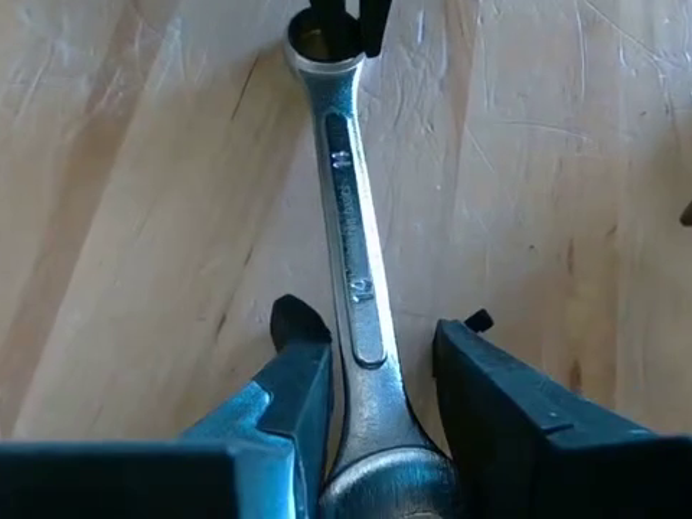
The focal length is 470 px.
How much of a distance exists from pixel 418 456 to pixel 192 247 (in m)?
0.059

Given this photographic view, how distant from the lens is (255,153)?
0.331ft

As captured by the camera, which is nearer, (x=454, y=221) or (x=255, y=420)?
(x=255, y=420)

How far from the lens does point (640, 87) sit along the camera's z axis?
11.3 centimetres

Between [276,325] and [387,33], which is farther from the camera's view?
[387,33]

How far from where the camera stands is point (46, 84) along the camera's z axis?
0.105m

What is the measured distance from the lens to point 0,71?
105 mm

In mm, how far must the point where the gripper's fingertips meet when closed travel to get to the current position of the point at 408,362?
17

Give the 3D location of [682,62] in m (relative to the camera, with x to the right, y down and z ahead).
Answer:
(0.084, -0.049, 0.117)

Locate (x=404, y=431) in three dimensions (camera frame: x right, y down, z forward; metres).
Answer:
(0.010, 0.030, 0.082)

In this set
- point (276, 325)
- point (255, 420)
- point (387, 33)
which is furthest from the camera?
point (387, 33)

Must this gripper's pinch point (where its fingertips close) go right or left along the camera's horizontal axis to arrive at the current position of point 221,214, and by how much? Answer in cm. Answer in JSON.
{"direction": "left", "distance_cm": 3.6}

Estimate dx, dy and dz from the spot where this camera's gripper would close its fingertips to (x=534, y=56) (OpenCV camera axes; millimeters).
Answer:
(36, -68, 5)

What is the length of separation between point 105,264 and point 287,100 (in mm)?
52

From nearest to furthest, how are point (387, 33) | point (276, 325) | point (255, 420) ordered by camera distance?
point (255, 420), point (276, 325), point (387, 33)

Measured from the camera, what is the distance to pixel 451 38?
4.47 inches

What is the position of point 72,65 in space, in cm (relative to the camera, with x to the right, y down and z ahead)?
(-6.3, -4.5, 10.6)

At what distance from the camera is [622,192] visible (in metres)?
0.104

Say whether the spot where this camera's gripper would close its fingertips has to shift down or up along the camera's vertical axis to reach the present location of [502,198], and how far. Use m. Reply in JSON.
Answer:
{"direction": "up", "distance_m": 0.032}

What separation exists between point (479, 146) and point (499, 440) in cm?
6.4

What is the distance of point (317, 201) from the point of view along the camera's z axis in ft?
0.326

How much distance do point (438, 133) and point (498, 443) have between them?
0.217 feet

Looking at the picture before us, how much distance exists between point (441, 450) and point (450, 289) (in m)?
0.031

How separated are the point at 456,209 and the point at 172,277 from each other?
0.060 meters

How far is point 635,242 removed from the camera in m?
0.101

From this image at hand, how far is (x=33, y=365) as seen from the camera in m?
0.090

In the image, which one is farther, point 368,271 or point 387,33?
point 387,33
